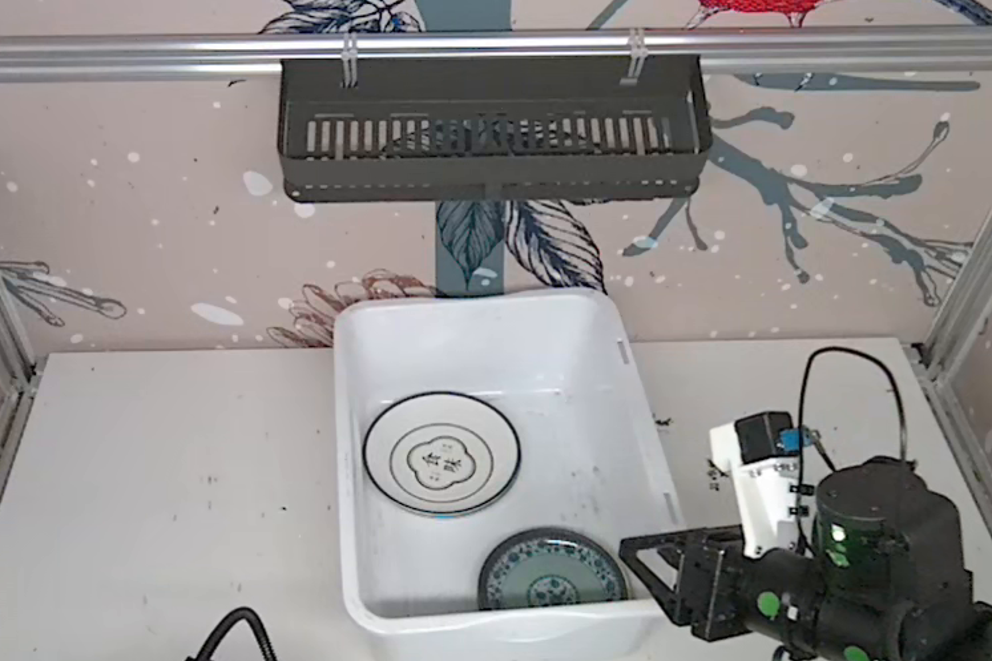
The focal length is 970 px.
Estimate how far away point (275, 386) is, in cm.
122.6
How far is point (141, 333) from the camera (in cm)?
124.5
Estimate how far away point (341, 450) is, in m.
0.956
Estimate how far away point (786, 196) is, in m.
1.105
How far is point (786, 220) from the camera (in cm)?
114.0
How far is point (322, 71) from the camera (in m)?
0.930
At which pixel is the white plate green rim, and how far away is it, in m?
(430, 452), 1.111 m
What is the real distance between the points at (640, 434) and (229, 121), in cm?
53.7
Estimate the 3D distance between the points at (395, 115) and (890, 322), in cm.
69.5
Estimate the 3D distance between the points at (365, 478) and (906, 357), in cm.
72.0
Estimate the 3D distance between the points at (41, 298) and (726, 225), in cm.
84.1
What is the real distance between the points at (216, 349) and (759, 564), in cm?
83.6
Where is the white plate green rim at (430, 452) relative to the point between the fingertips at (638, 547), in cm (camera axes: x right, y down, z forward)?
-15.4, -6.5, 39.9
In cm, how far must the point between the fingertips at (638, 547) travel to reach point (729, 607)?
10.3
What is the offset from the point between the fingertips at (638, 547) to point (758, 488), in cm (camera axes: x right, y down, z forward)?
6.1, -4.7, -8.1
